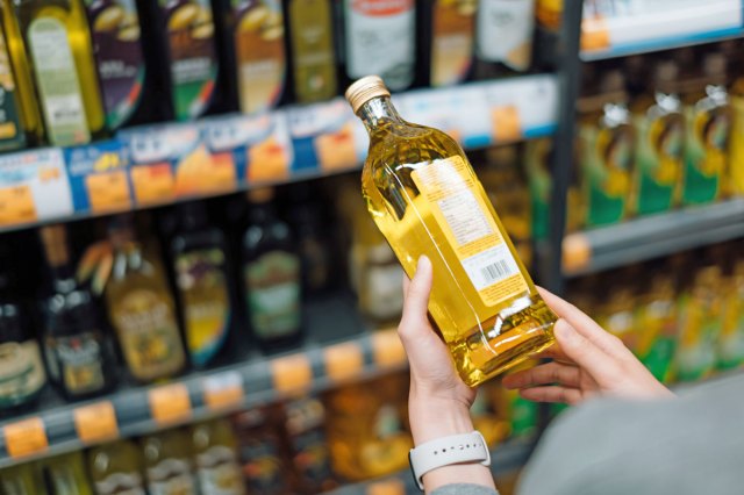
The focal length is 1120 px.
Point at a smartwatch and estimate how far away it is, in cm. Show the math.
Location: (448, 453)
Opposite edges: (410, 464), (487, 445)
Span in the image = sqrt((487 - 410)^2 + (464 - 445)^2) = 79 px
Actual span: about 6.4 cm
Depth = focal length * actual span / span in the image = 1120 * 6.4 / 79 = 90.7 cm
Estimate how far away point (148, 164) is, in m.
1.102
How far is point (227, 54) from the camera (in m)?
1.161
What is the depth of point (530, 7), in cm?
123.9
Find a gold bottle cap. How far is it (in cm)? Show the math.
Location: (365, 91)
Opposite edges: (348, 100), (384, 81)
Span in the image = sqrt((384 - 348)^2 + (100 - 81)^2) = 41 px
Actual span: about 3.3 cm
Depth = focal length * actual span / span in the image = 1120 * 3.3 / 41 = 90.1 cm
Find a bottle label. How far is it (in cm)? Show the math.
Location: (471, 228)
Opposite edges: (434, 160), (509, 298)
Span in the image = sqrt((509 - 434)^2 + (298 - 160)^2) = 157 px
Actual span: about 13.0 cm
Depth = focal length * actual span / span in the image = 1120 * 13.0 / 157 = 92.7 cm
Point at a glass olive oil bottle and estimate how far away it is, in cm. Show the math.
Location: (449, 238)
Opposite edges: (360, 80), (519, 361)
Span in the image = sqrt((519 - 360)^2 + (361 - 80)^2) = 323 px
Actual span: about 27.4 cm
Depth = focal length * actual span / span in the image = 1120 * 27.4 / 323 = 95.0 cm
